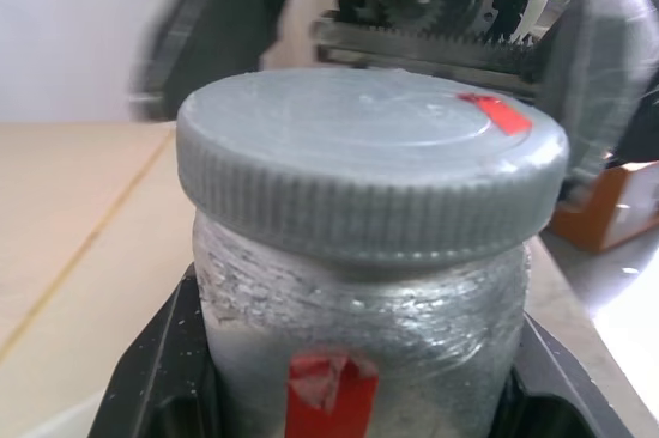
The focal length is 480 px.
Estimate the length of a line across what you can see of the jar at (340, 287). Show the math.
True span ≈ 4.2 cm
Endpoints: (199, 284), (524, 292)
Span in pixels = √((524 - 199)² + (292 - 284)²) = 325 px
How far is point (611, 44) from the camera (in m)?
0.072
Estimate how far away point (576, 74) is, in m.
0.072
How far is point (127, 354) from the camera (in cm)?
6.6
